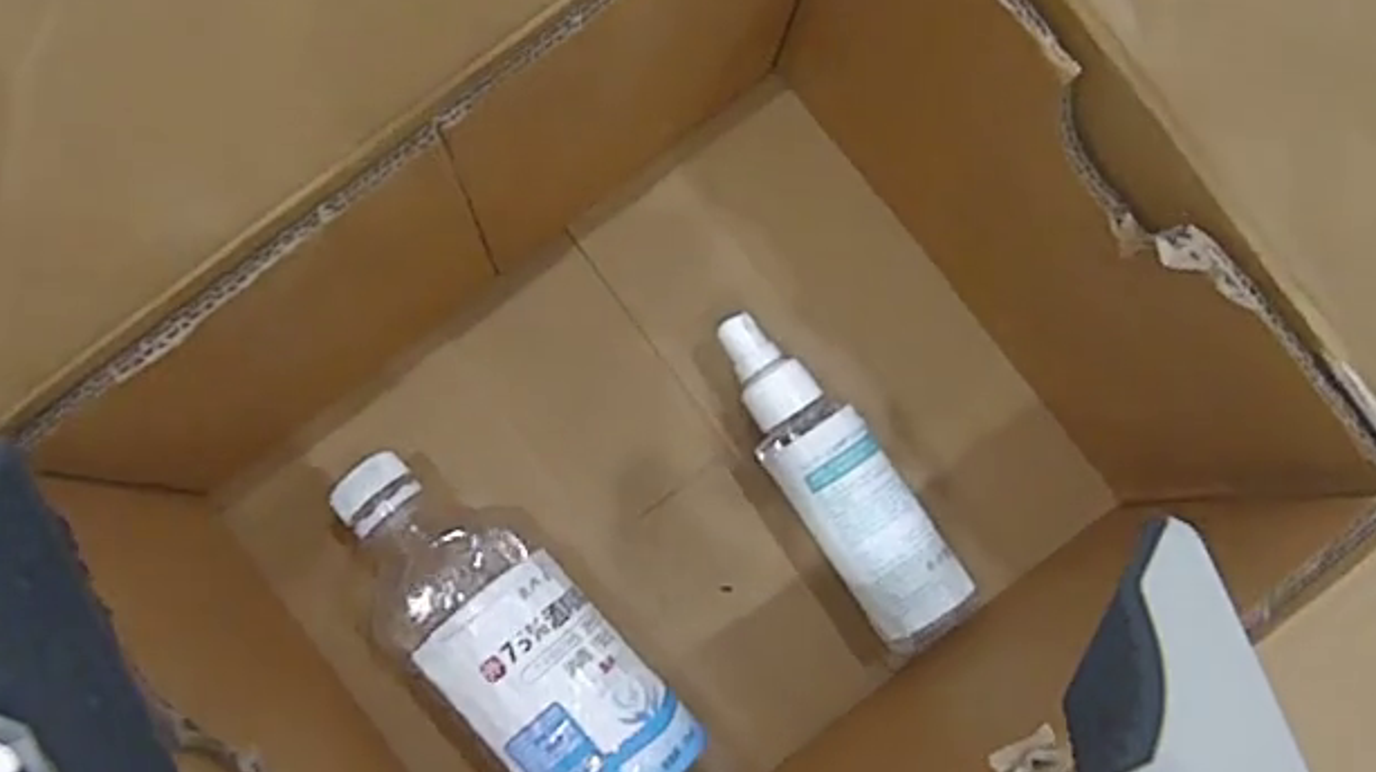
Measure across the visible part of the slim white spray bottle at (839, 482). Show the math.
True size ≈ 14.0 cm
Opposite edges: (727, 318), (941, 631)
Apparent size = √((941 − 727)² + (631 − 318)²) = 379 px
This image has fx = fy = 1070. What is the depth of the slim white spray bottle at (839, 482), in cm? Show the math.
Depth = focal length × true size / apparent size = 1070 × 14.0 / 379 = 39.5 cm
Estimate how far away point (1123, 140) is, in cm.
29.0
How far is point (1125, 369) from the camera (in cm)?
35.3
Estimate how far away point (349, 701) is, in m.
0.41
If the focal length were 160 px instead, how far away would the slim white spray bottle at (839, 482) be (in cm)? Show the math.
Depth = focal length × true size / apparent size = 160 × 14.0 / 379 = 5.9 cm
